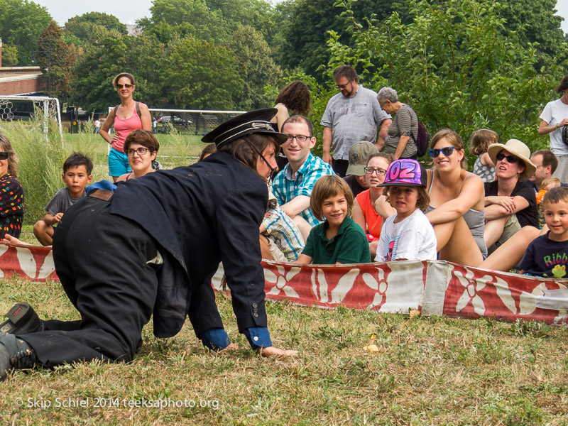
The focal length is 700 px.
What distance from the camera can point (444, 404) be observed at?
132 inches

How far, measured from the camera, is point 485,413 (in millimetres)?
3221

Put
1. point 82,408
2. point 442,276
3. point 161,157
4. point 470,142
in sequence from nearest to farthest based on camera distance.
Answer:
point 82,408, point 442,276, point 470,142, point 161,157

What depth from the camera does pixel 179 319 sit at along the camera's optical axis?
380cm

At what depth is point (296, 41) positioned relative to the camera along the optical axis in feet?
175

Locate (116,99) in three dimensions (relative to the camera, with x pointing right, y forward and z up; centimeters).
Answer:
(-1822, 7662, 1242)

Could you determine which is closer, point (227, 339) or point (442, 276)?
point (227, 339)

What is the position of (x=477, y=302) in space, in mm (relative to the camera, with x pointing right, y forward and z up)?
(1466, 5328, -680)

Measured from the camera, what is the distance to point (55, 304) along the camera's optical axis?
18.4 ft

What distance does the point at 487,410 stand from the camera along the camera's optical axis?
3236mm

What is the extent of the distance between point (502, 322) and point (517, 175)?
2.26 metres

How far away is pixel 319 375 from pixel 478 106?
7.35 meters

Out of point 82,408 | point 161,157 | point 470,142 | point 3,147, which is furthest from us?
point 161,157

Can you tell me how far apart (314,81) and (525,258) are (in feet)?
23.0

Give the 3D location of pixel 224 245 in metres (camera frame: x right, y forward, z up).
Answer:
(-0.32, 3.78, -0.17)

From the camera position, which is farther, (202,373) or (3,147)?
(3,147)

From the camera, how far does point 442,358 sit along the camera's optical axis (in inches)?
163

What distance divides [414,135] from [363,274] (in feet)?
13.4

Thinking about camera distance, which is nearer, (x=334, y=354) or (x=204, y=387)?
(x=204, y=387)

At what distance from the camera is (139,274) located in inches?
142

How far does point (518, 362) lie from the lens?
407cm

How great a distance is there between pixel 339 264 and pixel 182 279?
216cm

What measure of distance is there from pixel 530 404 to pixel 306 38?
50635 mm
